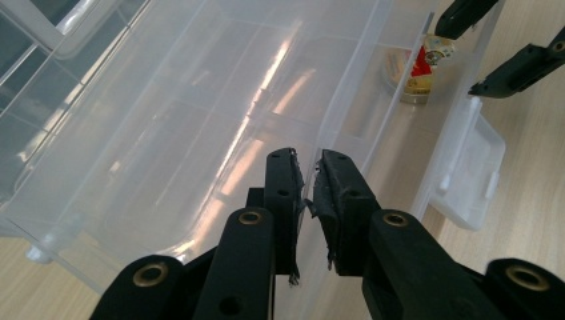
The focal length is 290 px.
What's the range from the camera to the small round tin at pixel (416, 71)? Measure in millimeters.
~274 mm
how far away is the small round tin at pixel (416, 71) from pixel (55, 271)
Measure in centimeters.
~43.6 cm
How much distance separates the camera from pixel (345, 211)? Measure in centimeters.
~7.9 cm
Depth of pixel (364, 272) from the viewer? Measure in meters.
~0.081 m
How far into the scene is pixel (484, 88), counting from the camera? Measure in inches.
~7.0 in
